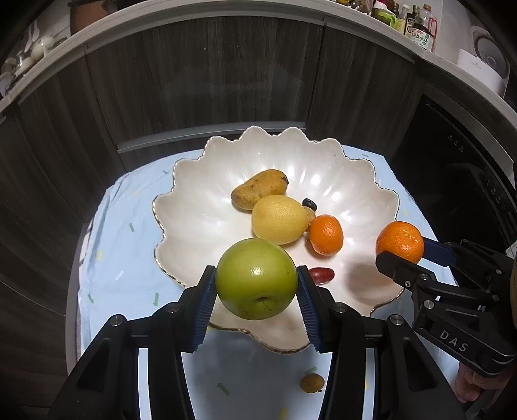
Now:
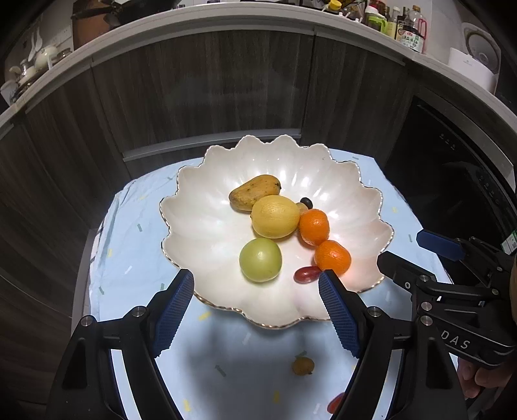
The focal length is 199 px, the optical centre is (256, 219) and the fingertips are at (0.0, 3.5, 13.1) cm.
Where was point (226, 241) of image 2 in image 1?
[228, 245]
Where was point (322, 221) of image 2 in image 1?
[336, 226]
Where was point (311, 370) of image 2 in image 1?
[321, 387]
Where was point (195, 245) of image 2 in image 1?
[193, 249]
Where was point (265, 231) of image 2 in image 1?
[268, 235]
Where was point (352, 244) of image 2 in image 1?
[366, 250]
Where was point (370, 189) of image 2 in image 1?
[386, 191]
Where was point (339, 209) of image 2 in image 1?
[352, 210]
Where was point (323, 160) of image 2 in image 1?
[335, 156]
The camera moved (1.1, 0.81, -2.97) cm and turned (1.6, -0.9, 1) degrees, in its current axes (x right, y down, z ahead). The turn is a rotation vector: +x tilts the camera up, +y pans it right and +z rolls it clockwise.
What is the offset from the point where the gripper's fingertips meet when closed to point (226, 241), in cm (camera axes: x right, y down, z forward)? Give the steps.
In image 1: (228, 245)
Lens distortion: small
With the camera's turn undone = (228, 245) rotated by (-1.6, 0.9, -1) degrees = (232, 251)
Disparity in y = 251 − 241 = 10 px
Pixels from centre = 251 − 219 = 32 px
Depth = (focal length × move down − pixels from centre × move ahead) ÷ disparity = (199 × 0.81 − 32 × (-2.97)) ÷ 10 = (161.19 − (-95.04)) ÷ 10 = 256.23 ÷ 10 = 25.6 cm
Right of the camera = (x − centre x) × depth ÷ focal length = (226 − 256) × 25.6 ÷ 199 = -3.9 cm
Down from the camera = (y − centre y) × depth ÷ focal length = (241 − 219) × 25.6 ÷ 199 = 2.8 cm
From the fingertips = (right, down, depth) − fingertips = (-3.9, 2.8, 25.6) − (0.0, 3.5, 13.1) = (-3.9, -0.7, 12.5) cm
If I closed now, would that point be between the fingertips? no
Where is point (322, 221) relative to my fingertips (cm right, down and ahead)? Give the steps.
In image 1: (336, 226)
Lens distortion: too large to triangulate
Depth by eye ≈ 22.9 cm
Right of the camera ≈ 8.0 cm
Down from the camera ≈ 0.2 cm
From the fingertips = (right, down, depth) − fingertips = (8.0, 0.2, 22.9) − (0.0, 3.5, 13.1) = (8.0, -3.3, 9.8) cm
If I closed now, would that point be between the fingertips? no
